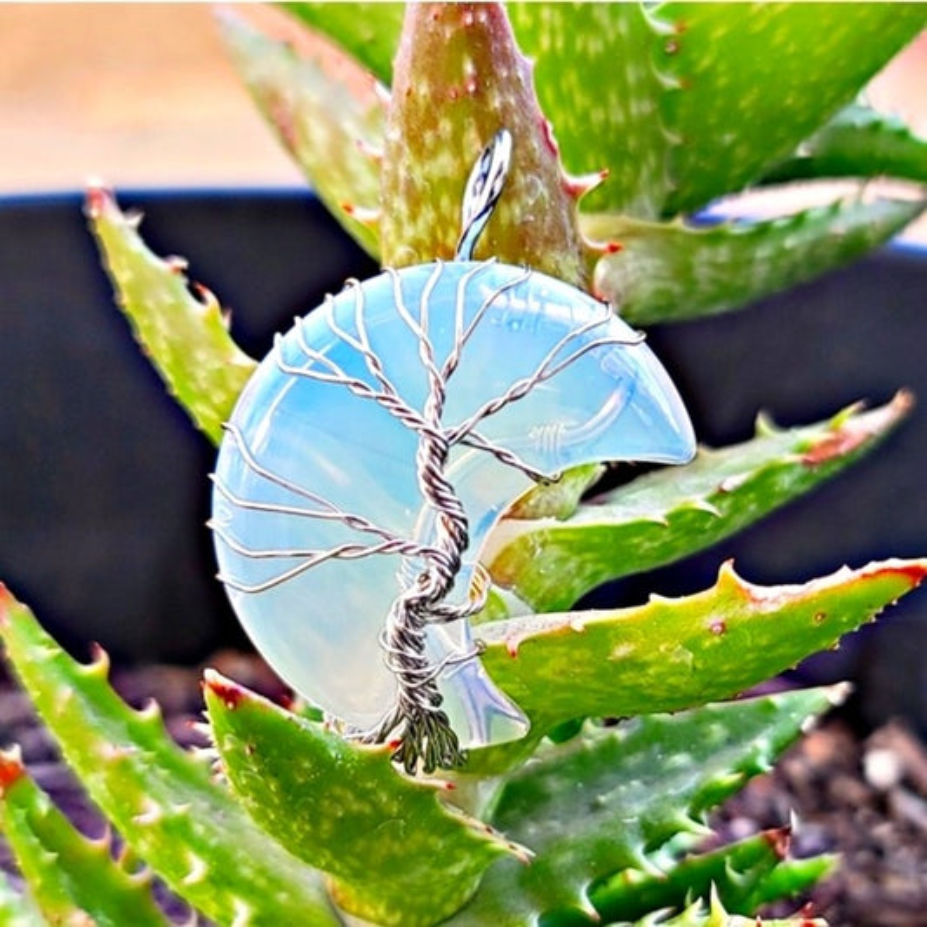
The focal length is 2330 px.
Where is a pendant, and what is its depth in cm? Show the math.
Pixel: (420, 475)
Endpoints: (305, 694), (508, 136)
Span in pixels = sqrt((508 - 305)^2 + (694 - 136)^2) = 594 px
True span: about 4.9 cm
Distance = focal length * true span / span in pixels = 2330 * 4.9 / 594 = 19.2 cm
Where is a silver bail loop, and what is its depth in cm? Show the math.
Pixel: (484, 192)
Endpoints: (460, 260), (505, 129)
Span in pixels = sqrt((505 - 460)^2 + (260 - 129)^2) = 139 px
True span: about 1.2 cm
Distance = focal length * true span / span in pixels = 2330 * 1.2 / 139 = 20.1 cm
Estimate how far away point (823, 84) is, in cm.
24.7
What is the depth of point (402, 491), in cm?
19.0
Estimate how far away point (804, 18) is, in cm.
24.2
